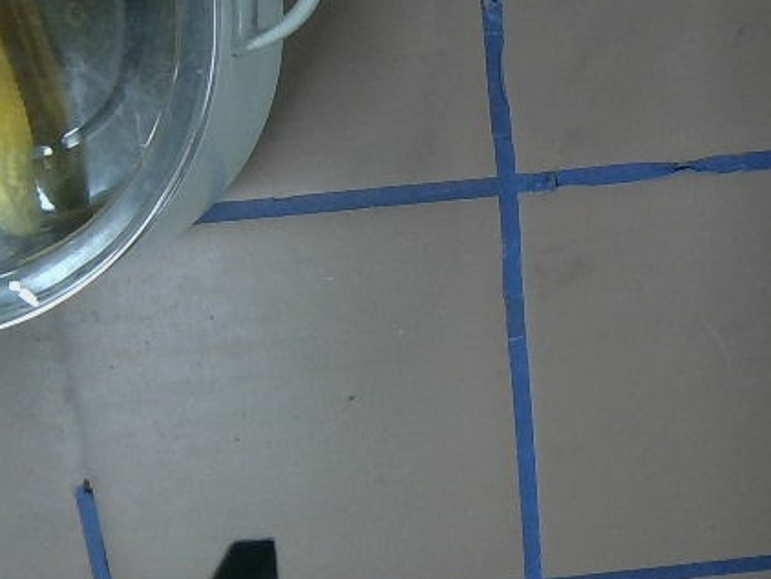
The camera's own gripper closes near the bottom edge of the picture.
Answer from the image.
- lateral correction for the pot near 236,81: Left.
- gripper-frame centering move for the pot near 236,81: Left by 98 millimetres; up by 105 millimetres.
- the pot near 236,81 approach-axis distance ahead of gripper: 161 millimetres.
